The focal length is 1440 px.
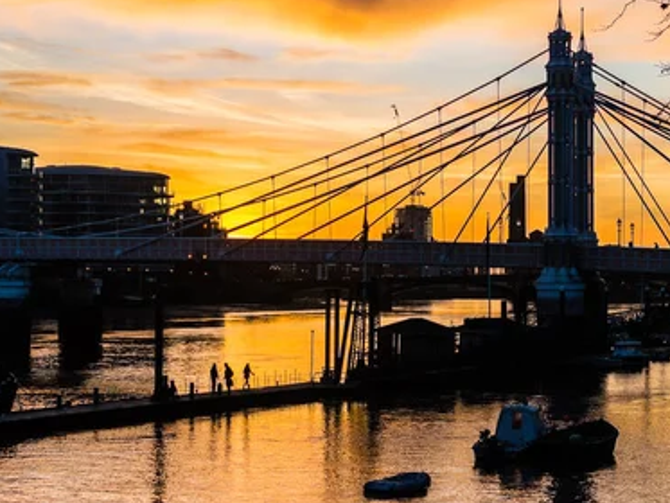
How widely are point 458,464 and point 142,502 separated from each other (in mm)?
15771

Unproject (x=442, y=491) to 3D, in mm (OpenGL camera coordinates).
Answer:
(4107, -9147, -54840)

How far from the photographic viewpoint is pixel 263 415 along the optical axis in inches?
3039

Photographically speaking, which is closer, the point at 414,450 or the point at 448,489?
the point at 448,489

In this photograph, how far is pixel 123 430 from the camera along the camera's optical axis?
69.7m

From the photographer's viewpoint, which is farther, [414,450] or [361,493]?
[414,450]

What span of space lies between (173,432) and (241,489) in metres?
15.8

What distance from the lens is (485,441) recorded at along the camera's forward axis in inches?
2439

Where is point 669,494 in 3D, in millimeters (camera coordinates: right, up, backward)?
(12771, -9312, -55272)

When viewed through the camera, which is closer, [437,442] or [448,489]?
[448,489]

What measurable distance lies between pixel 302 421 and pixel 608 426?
17.7 m

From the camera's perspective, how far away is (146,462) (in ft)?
198

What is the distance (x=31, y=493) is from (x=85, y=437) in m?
14.2

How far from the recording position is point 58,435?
6709 cm

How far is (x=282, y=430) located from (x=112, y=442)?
992 cm

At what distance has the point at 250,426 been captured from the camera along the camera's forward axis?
72.7m

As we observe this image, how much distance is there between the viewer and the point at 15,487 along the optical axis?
176ft

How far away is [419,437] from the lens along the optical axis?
7026cm

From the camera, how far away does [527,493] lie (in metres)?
55.5

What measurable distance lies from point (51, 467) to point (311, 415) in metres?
22.7

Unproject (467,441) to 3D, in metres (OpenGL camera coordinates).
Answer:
(6.39, -9.12, -69.27)

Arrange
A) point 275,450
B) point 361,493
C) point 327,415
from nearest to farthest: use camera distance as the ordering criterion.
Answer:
point 361,493, point 275,450, point 327,415

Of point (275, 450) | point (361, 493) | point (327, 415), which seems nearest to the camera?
point (361, 493)
